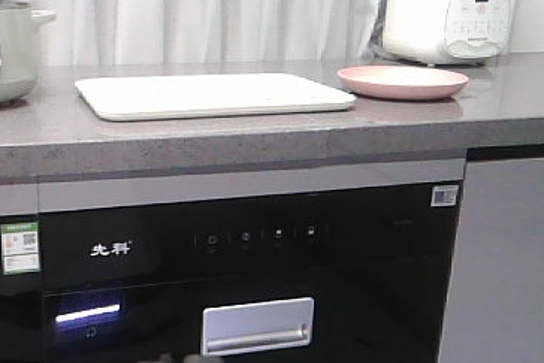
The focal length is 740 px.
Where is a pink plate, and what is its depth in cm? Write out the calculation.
Location: (416, 88)
Endpoints: (344, 82), (467, 82)
Size in the image = 467 - 344 = 123 px
Physical size: about 17.7 cm
Depth = focal length * physical size / size in the image = 740 * 17.7 / 123 = 106.5 cm
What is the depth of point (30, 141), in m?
0.864
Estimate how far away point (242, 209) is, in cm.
96.5
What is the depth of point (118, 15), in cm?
145.8
